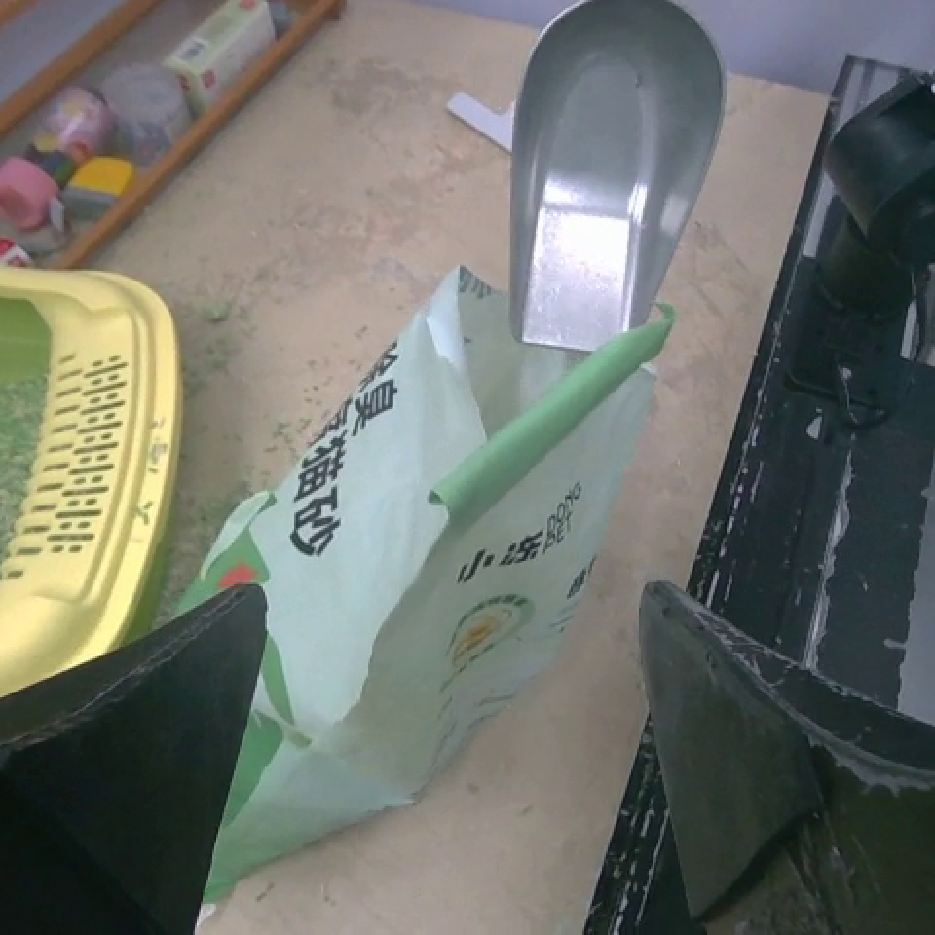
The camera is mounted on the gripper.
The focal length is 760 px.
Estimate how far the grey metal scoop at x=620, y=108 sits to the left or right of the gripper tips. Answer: Right by 62 mm.
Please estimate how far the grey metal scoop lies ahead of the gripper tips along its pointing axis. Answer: 237 mm.
